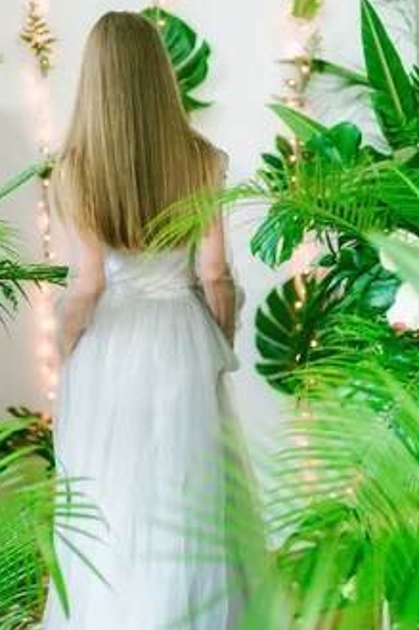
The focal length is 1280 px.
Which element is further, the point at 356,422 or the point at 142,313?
the point at 142,313

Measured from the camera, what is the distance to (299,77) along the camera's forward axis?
4251 millimetres

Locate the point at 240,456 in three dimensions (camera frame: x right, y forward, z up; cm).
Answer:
(7, 285, -32)

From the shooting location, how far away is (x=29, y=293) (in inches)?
175

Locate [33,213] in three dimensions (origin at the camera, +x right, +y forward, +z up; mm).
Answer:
(-605, 4366, 349)

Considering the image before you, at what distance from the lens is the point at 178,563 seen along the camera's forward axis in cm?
276

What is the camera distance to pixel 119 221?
2.75 m

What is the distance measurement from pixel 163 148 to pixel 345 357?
1.07 metres

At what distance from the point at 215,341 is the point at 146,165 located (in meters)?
0.47

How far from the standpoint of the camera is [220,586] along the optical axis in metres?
2.80

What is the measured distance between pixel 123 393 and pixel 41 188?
1629mm

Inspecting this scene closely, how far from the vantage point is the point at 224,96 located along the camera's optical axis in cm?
427

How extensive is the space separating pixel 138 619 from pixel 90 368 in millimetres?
581

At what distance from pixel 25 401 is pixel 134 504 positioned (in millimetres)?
1687

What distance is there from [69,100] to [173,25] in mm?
436

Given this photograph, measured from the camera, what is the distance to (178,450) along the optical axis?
2824mm

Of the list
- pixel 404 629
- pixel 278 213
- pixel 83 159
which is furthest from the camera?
pixel 83 159

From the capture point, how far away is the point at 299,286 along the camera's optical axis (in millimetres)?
4325

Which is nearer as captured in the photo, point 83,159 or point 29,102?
point 83,159

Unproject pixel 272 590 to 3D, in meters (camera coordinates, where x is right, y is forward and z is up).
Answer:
(0.06, 1.17, -0.25)

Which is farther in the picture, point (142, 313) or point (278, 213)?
point (142, 313)

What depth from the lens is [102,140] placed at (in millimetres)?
2689

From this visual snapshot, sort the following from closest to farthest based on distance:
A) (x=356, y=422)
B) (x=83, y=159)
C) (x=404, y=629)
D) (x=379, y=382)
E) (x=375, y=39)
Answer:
(x=404, y=629)
(x=356, y=422)
(x=379, y=382)
(x=83, y=159)
(x=375, y=39)
